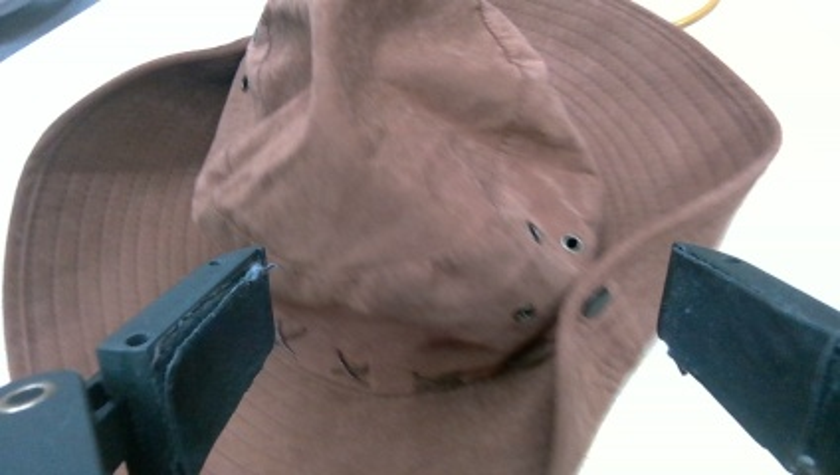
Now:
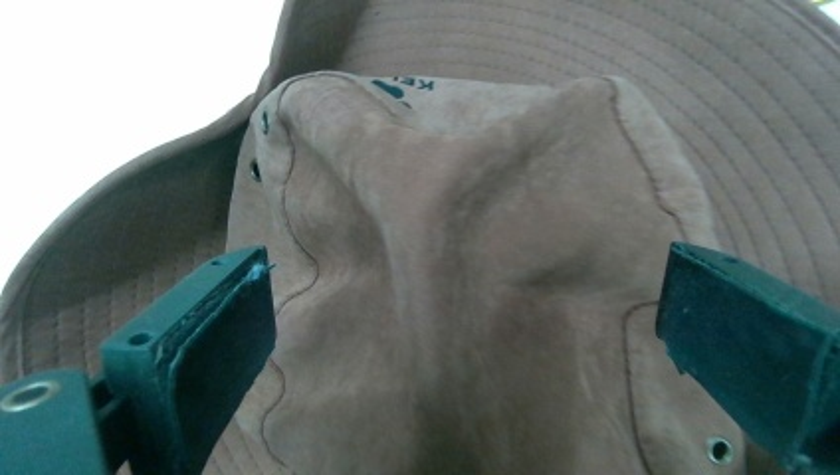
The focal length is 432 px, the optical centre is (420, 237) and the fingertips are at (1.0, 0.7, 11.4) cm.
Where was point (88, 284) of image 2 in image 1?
[98, 161]
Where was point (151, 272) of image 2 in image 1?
[149, 171]
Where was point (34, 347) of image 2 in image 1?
[46, 190]
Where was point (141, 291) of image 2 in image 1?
[138, 185]
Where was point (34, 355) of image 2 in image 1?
[45, 197]
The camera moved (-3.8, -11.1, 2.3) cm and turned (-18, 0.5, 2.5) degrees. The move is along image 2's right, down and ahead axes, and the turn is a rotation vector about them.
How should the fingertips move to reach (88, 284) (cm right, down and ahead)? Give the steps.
Match in image 1: (98, 161)
Lens distortion: small
Corrected for the turn = (98, 161) rotated by (18, -0.5, -2.5) degrees = (50, 23)
Disparity in y = 23 - 284 = -261 px
Pixels from centre = 23 - 237 = -214 px
Depth = (focal length × move down - pixels from centre × move ahead) / disparity = (432 × (-11.1) - (-214) × 2.3) / (-261) = (-4795.2 - (-492.2)) / (-261) = -4303 / (-261) = 16.5 cm
Right of the camera ≈ -12.9 cm
Down from the camera ≈ 1.8 cm
From the fingertips = (right, down, depth) - fingertips = (-12.9, 1.8, 16.5) - (1.0, 0.7, 11.4) = (-13.9, 1.1, 5.1) cm
Would closing now pinch that exact spot? no
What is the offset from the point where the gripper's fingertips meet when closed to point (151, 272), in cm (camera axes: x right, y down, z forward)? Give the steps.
Match in image 1: (149, 171)
Lens distortion: small
Corrected for the turn = (149, 171) rotated by (18, -0.5, -2.5) degrees = (110, 33)
Disparity in y = 33 - 272 = -239 px
Pixels from centre = 33 - 237 = -204 px
Depth = (focal length × move down - pixels from centre × move ahead) / disparity = (432 × (-11.1) - (-204) × 2.3) / (-239) = (-4795.2 - (-469.2)) / (-239) = -4326 / (-239) = 18.1 cm
Right of the camera = (x - centre x) × depth / focal length = (151 - 420) × 18.1 / 432 = -11.3 cm
Down from the camera = (y - centre y) × depth / focal length = (272 - 237) × 18.1 / 432 = 1.5 cm
From the fingertips = (right, down, depth) - fingertips = (-11.3, 1.5, 18.1) - (1.0, 0.7, 11.4) = (-12.3, 0.8, 6.7) cm
Would closing now pinch that exact spot? no
